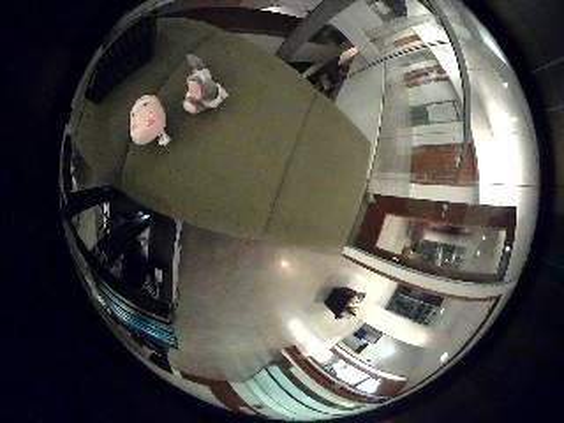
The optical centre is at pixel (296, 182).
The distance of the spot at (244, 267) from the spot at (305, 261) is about 601 mm.
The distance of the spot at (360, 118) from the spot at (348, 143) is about 2210 mm.
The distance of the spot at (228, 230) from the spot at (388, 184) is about 1932 mm.
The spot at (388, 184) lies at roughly 1623 mm from the camera.
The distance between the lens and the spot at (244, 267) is 848 mm.
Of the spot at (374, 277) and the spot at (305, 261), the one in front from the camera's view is the spot at (305, 261).
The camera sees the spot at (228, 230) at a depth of 397 mm.
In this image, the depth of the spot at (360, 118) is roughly 2396 mm.
